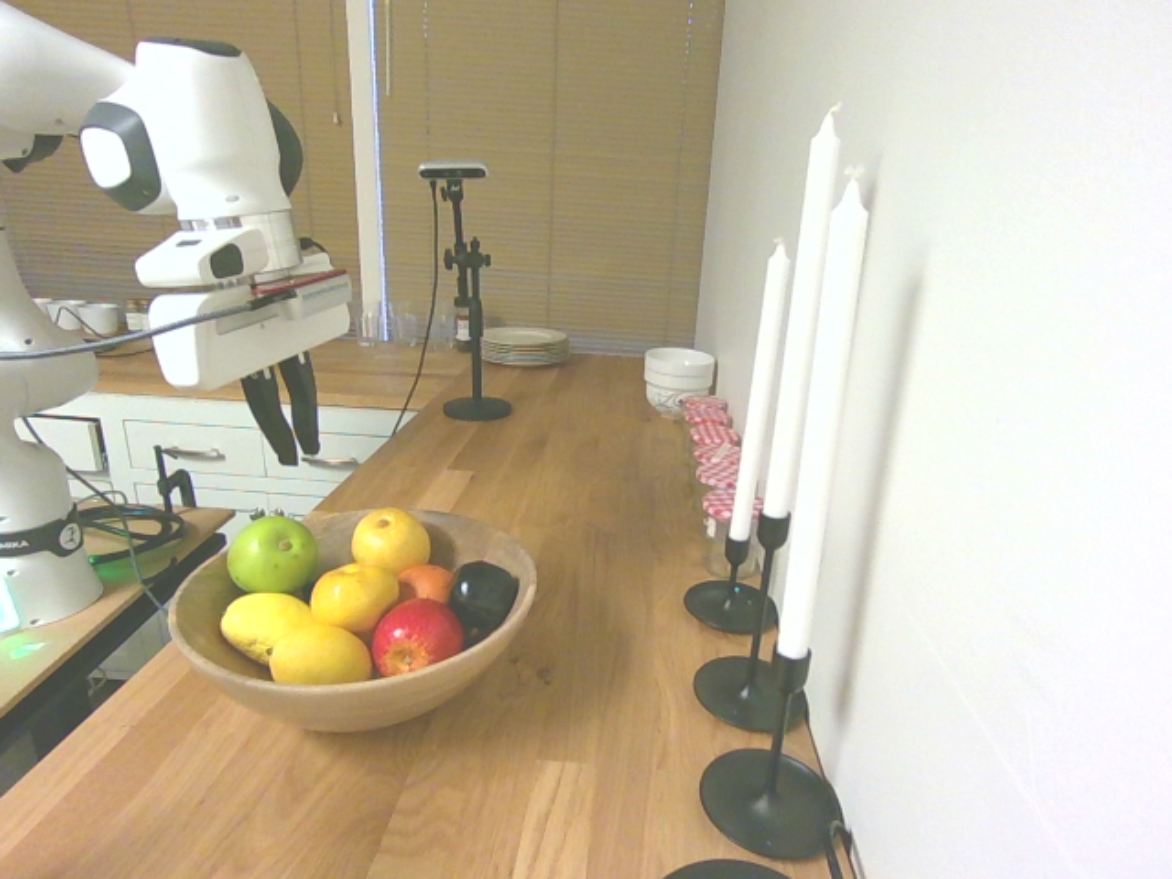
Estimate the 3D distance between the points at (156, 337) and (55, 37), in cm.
36.7
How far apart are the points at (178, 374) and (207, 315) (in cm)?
5.0
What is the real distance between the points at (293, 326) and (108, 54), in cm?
34.5
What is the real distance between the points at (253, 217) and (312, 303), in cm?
10.9
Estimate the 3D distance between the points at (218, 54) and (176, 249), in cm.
14.7
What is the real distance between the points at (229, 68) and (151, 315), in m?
0.194
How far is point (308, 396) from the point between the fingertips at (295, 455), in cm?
5.7
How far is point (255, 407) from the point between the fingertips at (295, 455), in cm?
6.3
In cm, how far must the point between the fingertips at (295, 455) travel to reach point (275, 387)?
7.5
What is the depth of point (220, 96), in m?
0.530
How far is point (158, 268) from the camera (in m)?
0.531
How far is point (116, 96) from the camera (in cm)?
56.7
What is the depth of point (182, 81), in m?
0.520
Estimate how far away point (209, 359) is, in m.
0.553
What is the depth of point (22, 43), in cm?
65.2
